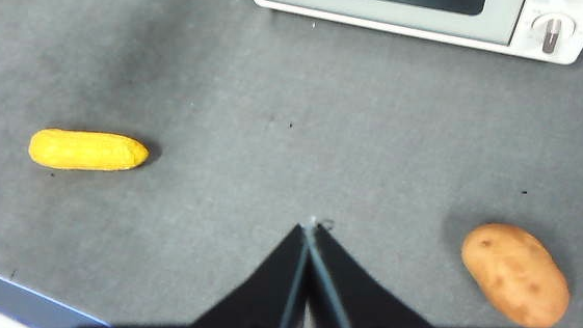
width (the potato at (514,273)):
6.3 cm
